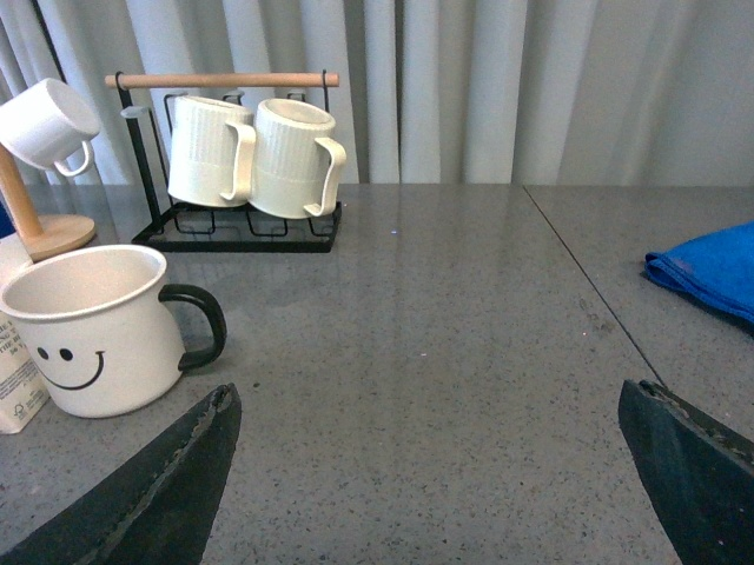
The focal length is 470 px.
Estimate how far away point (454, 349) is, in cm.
36.8
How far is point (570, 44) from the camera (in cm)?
63.0
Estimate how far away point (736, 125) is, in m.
0.692
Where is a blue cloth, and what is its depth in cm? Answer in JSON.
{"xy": [710, 267], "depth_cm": 42.7}
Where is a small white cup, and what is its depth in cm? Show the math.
Location: (213, 134)
Edges: (207, 205), (216, 100)
Apparent span = sqrt((216 - 207)^2 + (205 - 100)^2) = 105 px
Physical span: about 10.0 cm
Distance from the camera = focal length * physical span / apparent span = 470 * 10.0 / 105 = 44.8 cm
